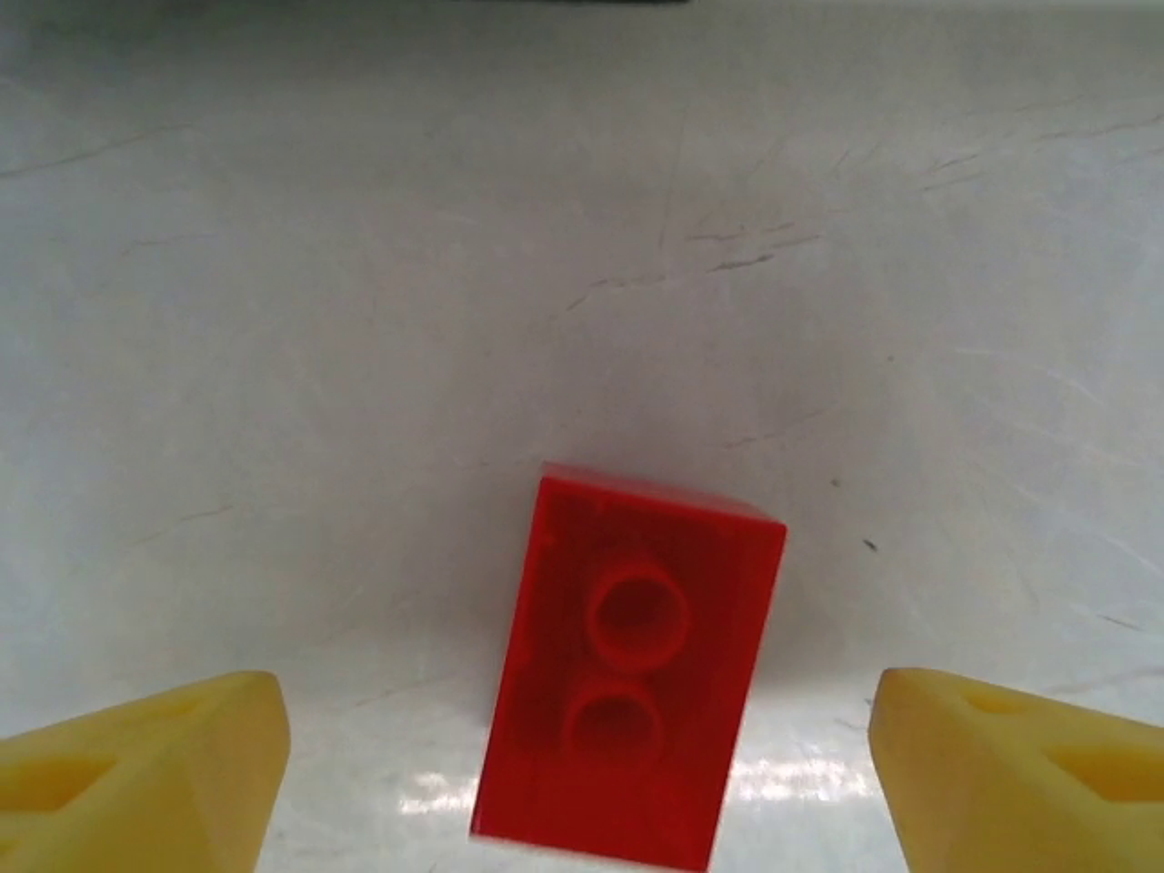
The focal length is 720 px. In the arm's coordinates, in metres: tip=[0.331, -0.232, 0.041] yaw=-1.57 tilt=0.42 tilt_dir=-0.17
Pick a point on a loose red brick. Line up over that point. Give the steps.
Loose red brick: pixel (632, 662)
Where the gripper would land: (577, 708)
Error right in the image ≈ 0.007 m
Error up in the image ≈ 0.006 m
Image right, in the arm's axes = (cos(yaw), sin(yaw)) = (cos(-1.57), sin(-1.57)) = (0.001, -1.000)
Image up, in the arm's axes = (-sin(yaw), cos(yaw)) = (1.000, 0.001)
Move = error right × image right + error up × image up = 0.007 × (0.001, -1.000) + 0.006 × (1.000, 0.001) = (0.006, -0.007) m
New position = tip + move = (0.331, -0.232) + (0.006, -0.007) = (0.337, -0.239) m
Distance to move = √(0.006² + (-0.007)²) = 0.009 m
Already lined up (within 0.02 m)? 0.009 < 0.02, so yes
